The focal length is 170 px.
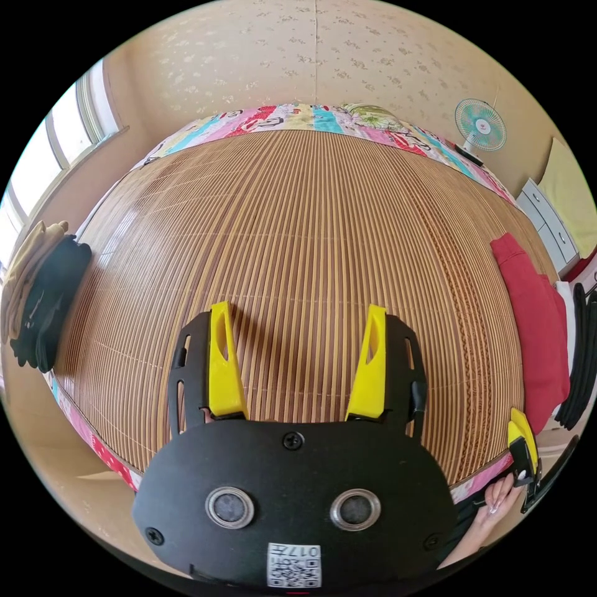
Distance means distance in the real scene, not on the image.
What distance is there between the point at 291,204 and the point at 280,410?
11.54 inches

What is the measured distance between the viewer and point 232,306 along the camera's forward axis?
18.5cm

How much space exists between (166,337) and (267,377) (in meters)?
0.141

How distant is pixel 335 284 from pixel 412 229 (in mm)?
193

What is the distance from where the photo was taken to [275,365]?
0.167m

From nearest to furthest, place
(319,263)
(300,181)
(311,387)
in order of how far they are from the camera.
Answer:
1. (311,387)
2. (319,263)
3. (300,181)

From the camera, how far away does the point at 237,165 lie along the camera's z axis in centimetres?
34.3

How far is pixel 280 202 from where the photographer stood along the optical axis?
269 mm

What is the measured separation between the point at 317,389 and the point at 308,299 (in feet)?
0.317

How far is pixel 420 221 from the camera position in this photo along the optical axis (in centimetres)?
26.7

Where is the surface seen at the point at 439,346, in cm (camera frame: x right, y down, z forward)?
(17.0, 5.1, 17.2)

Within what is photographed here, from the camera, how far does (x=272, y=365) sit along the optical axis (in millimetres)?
167

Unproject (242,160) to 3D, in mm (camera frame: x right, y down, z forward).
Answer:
(-157, -376, 354)

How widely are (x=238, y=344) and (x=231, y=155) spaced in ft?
1.751

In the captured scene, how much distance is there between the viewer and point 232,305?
188mm

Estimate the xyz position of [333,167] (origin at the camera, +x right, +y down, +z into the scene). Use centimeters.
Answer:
(7.4, -31.8, 33.2)

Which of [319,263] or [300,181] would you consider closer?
[319,263]

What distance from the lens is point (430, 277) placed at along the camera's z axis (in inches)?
8.40

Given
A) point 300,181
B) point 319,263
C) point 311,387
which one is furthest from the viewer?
point 300,181

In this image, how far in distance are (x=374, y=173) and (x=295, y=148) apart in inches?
9.21

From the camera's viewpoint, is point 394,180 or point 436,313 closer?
point 436,313

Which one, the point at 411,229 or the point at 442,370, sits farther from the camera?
the point at 411,229

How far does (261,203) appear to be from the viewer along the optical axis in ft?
0.880
